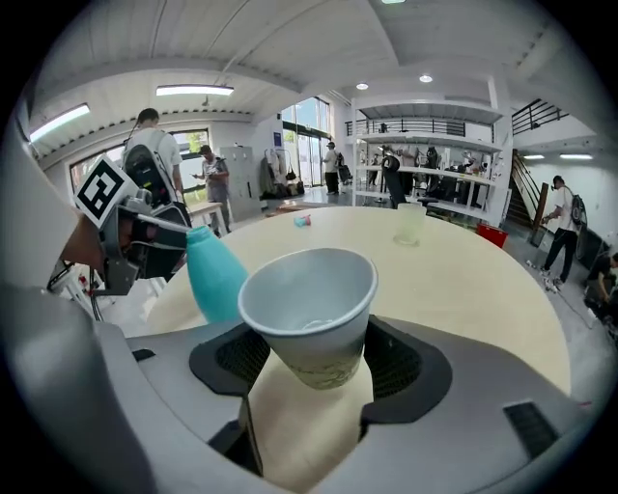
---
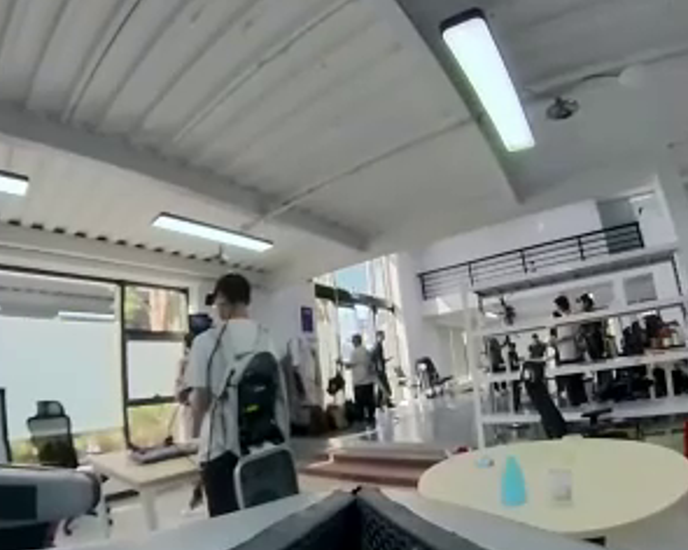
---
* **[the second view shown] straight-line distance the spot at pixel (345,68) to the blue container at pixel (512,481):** 7.1 feet
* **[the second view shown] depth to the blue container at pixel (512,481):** 2.9 feet
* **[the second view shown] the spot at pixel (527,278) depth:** 9.4 feet
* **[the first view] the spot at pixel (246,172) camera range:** 10.9 feet
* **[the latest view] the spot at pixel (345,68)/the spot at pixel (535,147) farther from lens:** the spot at pixel (535,147)
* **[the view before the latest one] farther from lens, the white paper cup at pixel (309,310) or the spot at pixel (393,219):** the spot at pixel (393,219)
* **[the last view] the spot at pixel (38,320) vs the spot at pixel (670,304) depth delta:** 3.6 feet
